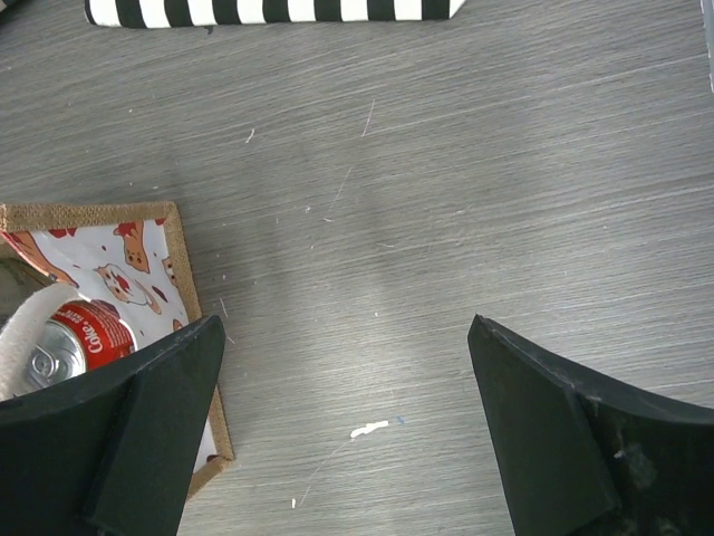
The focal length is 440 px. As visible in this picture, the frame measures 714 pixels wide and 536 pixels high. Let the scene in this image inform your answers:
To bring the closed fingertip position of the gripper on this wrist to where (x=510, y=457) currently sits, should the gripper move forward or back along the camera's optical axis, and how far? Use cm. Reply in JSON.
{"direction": "back", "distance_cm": 3.7}

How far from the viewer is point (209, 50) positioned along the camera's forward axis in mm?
337

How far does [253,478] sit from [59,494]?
1.062 ft

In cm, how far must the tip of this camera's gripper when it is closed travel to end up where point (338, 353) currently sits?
20.0

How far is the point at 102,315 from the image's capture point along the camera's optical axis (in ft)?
0.847

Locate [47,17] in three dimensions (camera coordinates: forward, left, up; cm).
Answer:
(35.0, 24.4, 20.6)

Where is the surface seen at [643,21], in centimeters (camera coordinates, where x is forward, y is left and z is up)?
(29.9, -20.2, 17.3)

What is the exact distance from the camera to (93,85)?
35.0cm

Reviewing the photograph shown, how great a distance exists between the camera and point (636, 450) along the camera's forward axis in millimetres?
62

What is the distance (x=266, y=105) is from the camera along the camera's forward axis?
1.099 feet

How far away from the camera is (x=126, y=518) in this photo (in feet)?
0.291

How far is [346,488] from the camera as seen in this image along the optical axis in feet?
1.158

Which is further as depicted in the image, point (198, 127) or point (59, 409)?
point (198, 127)

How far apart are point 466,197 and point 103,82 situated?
30.2 centimetres

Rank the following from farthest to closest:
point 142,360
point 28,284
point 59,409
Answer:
1. point 28,284
2. point 142,360
3. point 59,409

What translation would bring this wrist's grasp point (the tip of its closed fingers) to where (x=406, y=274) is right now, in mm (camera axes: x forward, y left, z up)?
(184, -44, 17)

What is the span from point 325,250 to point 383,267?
0.152 ft

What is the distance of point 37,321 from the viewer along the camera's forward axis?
16.6 cm

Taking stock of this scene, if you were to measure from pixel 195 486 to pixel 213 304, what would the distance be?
13.3 centimetres

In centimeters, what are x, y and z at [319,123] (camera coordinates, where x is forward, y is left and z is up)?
(33.1, 2.4, 11.3)

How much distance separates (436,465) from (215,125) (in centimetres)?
31.7

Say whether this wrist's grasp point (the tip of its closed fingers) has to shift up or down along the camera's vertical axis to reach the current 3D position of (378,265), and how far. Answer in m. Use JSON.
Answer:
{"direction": "up", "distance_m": 0.024}

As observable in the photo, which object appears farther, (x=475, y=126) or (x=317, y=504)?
(x=317, y=504)

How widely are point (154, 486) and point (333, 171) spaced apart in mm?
267

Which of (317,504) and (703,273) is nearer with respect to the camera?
(703,273)

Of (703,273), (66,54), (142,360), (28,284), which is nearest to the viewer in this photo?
(142,360)

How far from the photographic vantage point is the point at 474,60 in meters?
0.314
